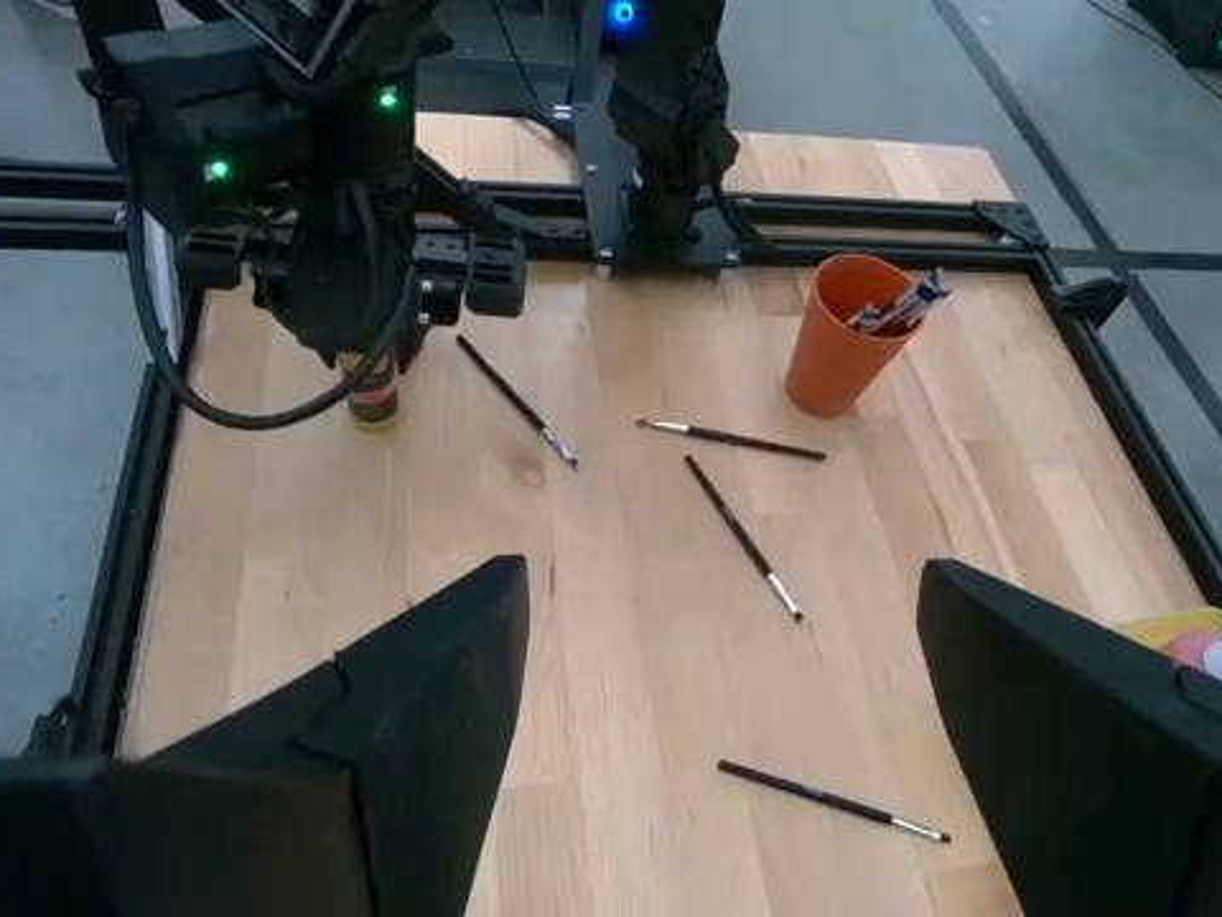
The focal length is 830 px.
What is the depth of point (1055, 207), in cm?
236.7
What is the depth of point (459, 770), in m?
0.08
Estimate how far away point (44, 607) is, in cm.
125.5
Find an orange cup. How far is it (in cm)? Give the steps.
Location: (838, 360)
Endpoints: (831, 417), (877, 258)
Span in the image = sqrt((877 - 831)^2 + (417 - 258)^2) = 166 px
Actual span ≈ 12.1 cm
Depth = focal length * actual span / span in the image = 830 * 12.1 / 166 = 60.5 cm
